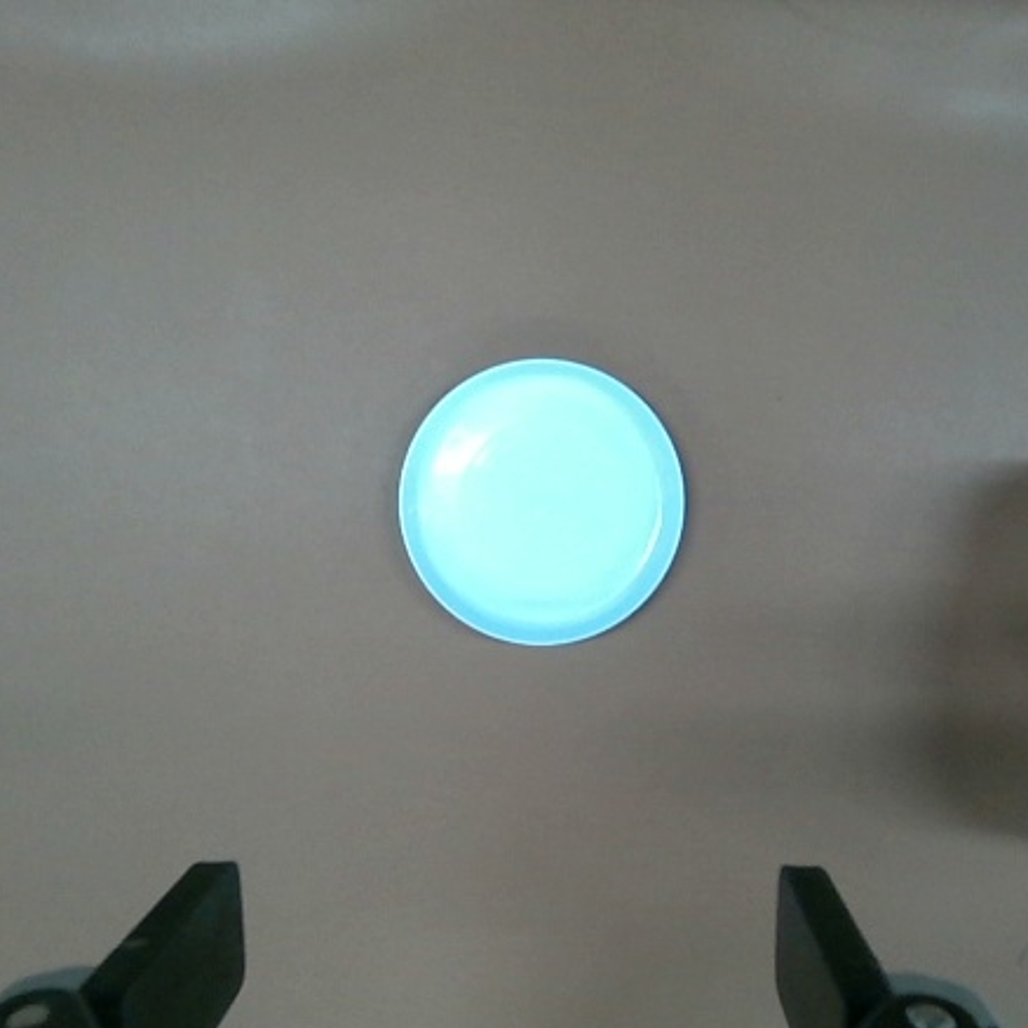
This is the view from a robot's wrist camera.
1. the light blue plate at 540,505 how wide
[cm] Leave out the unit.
19
